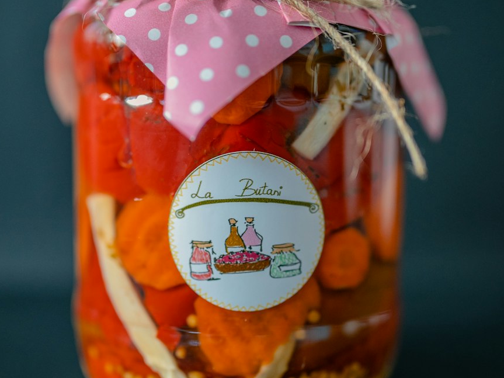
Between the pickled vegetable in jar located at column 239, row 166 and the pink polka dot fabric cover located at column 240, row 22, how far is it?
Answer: Roughly 3.7 cm in a straight line.
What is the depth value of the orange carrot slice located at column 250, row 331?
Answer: 36.2 cm or so.
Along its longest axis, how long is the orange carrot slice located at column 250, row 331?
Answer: That's around 3.4 cm.
